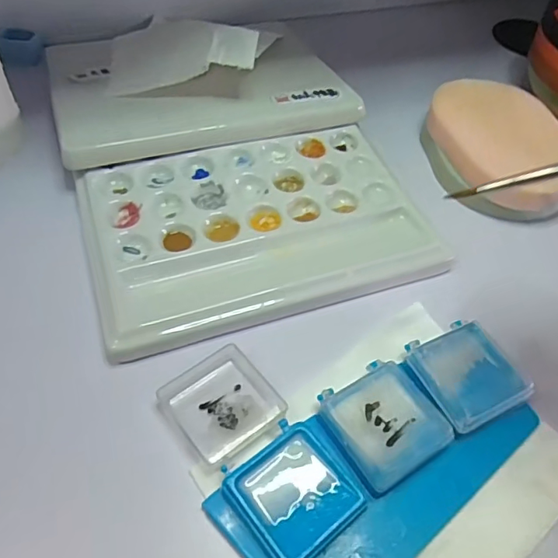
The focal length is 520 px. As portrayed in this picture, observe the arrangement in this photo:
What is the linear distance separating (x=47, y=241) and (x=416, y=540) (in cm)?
32.2

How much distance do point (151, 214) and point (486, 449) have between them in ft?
0.649

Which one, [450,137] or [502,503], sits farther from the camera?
[450,137]

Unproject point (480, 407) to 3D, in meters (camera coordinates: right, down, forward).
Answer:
(0.085, 0.054, 0.218)

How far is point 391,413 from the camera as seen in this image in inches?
8.24

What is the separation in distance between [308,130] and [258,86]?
4.7cm

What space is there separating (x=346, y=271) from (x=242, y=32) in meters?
0.154

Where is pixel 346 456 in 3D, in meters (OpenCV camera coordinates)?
(0.026, 0.070, 0.204)

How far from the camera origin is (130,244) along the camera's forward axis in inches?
10.41

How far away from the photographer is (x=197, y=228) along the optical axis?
10.77 inches

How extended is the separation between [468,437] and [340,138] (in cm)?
19.4

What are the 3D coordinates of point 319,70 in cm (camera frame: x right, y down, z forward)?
(2.7, -14.3, 35.6)

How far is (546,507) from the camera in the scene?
0.679 feet

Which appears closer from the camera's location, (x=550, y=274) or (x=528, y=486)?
(x=528, y=486)

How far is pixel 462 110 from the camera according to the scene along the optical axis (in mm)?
325

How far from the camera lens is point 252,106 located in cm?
32.3

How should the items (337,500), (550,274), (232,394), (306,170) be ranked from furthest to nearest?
(306,170), (550,274), (232,394), (337,500)

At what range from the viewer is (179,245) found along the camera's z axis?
0.877 ft

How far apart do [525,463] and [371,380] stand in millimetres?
73

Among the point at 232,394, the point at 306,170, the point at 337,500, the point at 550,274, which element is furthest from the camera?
the point at 306,170

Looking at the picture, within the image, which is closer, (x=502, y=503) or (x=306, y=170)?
(x=502, y=503)

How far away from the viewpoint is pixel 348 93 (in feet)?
1.103

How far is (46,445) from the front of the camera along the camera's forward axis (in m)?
0.330
